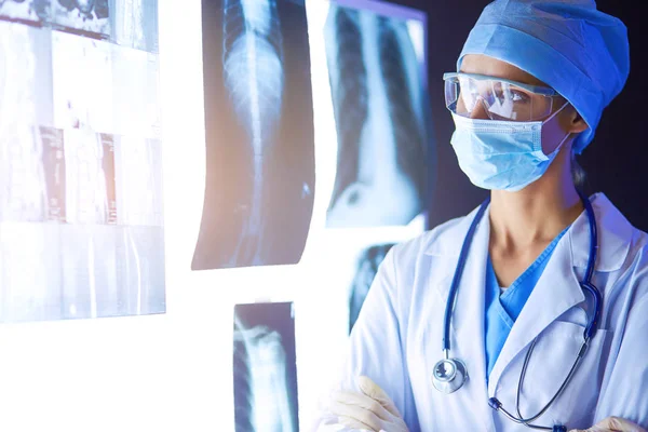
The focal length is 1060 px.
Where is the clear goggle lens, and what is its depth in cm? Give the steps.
Pixel: (497, 98)
Edges: (445, 91), (551, 106)
Apparent size = sqrt((551 - 445)**2 + (106 - 91)**2) = 107 px
Actual size ~ 14.0 cm
Distance from the camera = focal length * actual size / apparent size = 1060 * 14.0 / 107 = 138.7 cm
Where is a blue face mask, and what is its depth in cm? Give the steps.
Pixel: (501, 151)
Edges: (450, 143), (554, 158)
Apparent size = sqrt((554 - 450)**2 + (158 - 143)**2) = 105 px
Actual size ~ 13.7 cm
Distance from the camera = focal length * actual size / apparent size = 1060 * 13.7 / 105 = 138.3 cm
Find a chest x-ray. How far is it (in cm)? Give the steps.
Pixel: (375, 120)
Edges: (368, 12), (381, 224)
Apparent size = sqrt((381 - 368)**2 + (224 - 12)**2) = 212 px
Actual size ~ 32.9 cm
Distance from the camera = focal length * actual size / apparent size = 1060 * 32.9 / 212 = 164.5 cm
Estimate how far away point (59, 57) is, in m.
1.234
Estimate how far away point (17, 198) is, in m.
1.202
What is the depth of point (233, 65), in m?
1.423
